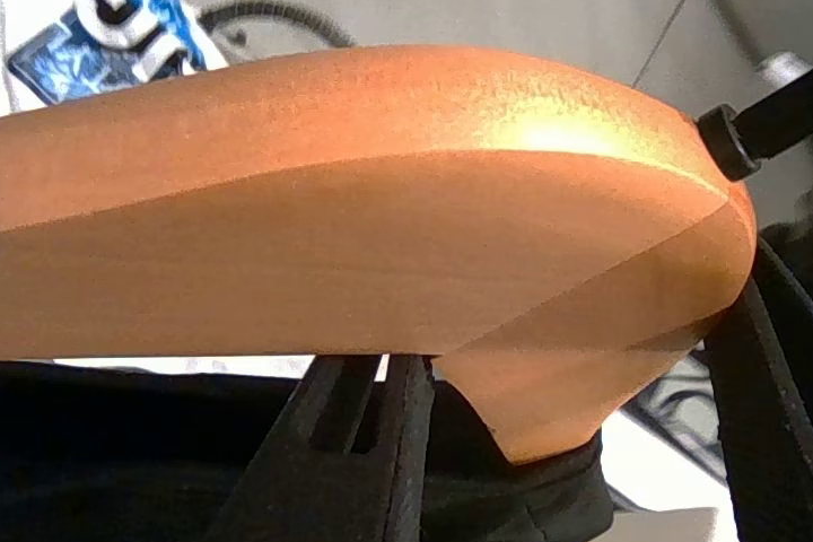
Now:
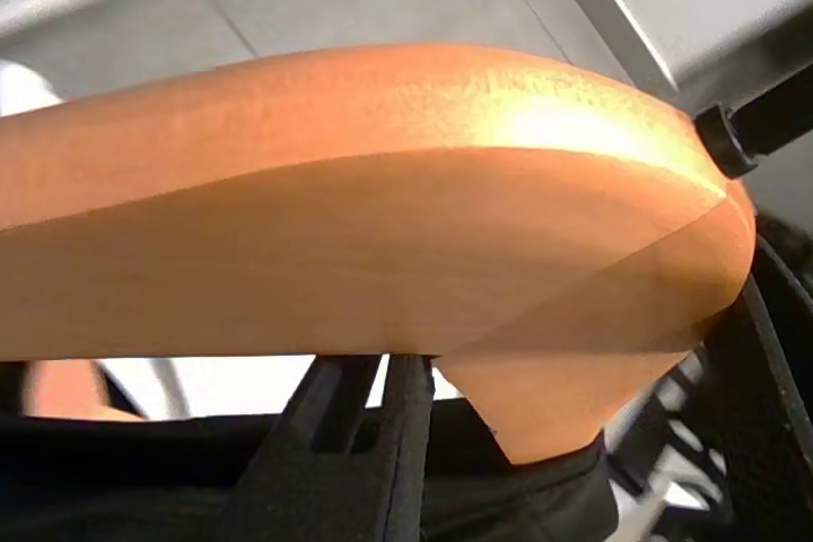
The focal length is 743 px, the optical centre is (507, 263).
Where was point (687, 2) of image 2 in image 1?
out of view
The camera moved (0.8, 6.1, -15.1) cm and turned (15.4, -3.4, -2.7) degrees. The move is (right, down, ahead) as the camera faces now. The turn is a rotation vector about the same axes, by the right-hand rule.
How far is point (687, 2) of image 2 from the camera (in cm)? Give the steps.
Match in image 1: out of view, so can't triangulate
Depth ≈ 139.5 cm
